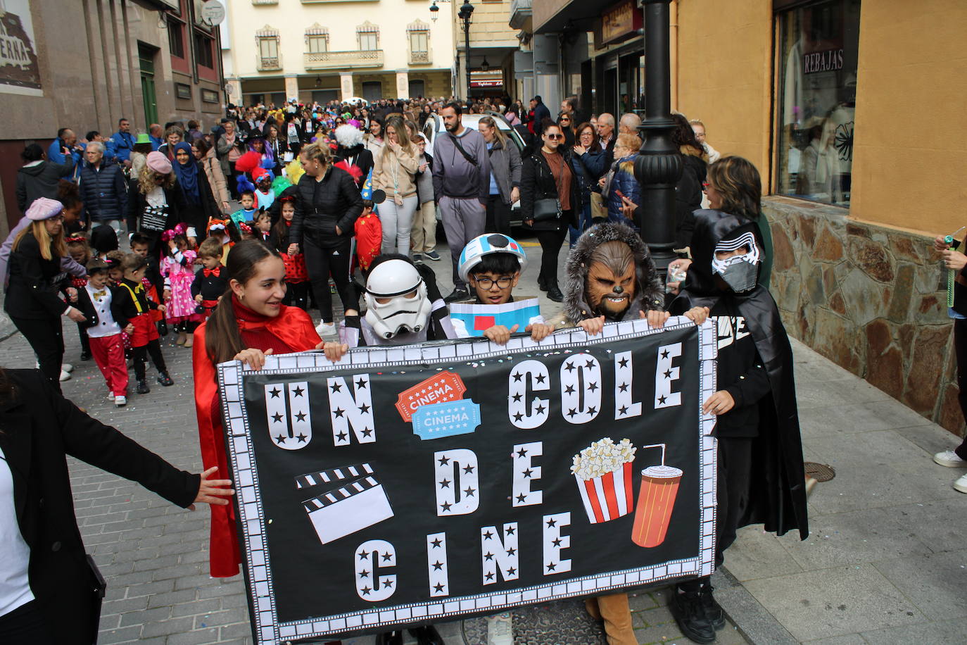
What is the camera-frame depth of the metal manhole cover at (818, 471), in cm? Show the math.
Edge pixels: (805, 469), (835, 475)
True size across the view ≈ 19.9 cm
Apparent size = √((835 - 805)² + (475 - 469)²) = 31 px
Focal length ≈ 800 px
Depth = focal length · true size / apparent size = 800 · 19.9 / 31 = 513.5 cm
